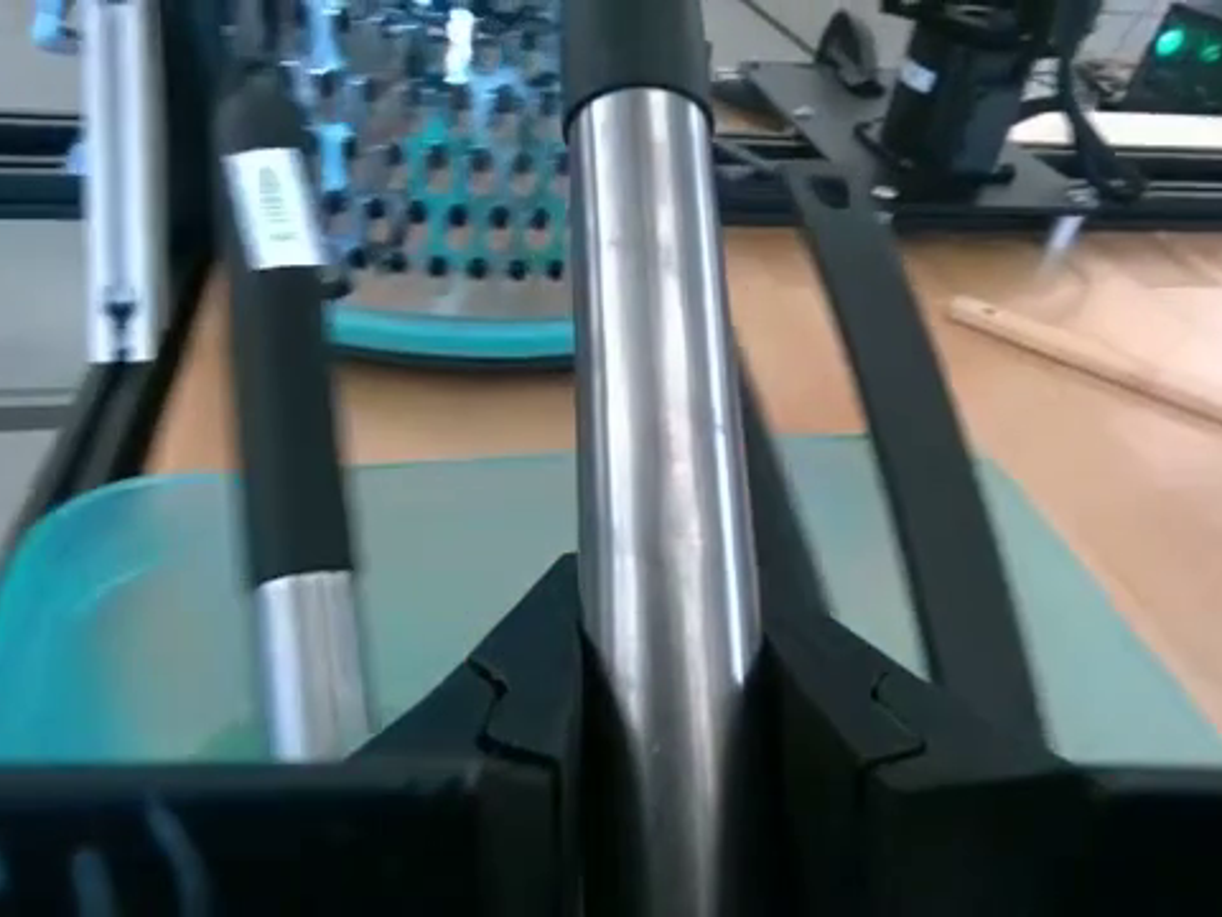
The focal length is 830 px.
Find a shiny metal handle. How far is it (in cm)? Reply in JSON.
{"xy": [668, 546], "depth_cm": 8.1}
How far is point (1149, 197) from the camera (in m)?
0.44
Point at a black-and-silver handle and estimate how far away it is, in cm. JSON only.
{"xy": [299, 551], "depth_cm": 13.1}
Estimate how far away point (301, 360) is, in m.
0.15
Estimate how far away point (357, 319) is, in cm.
27.7
